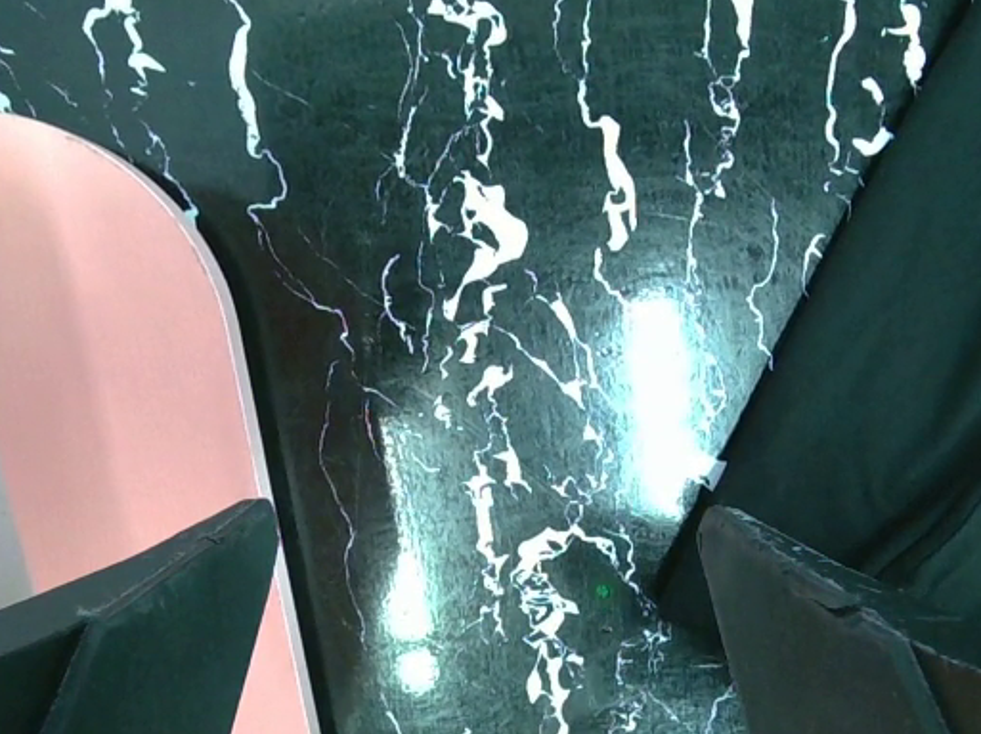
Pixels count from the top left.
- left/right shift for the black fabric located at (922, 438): Right: 7.4 inches.
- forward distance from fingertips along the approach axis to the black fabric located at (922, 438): 5.1 inches.
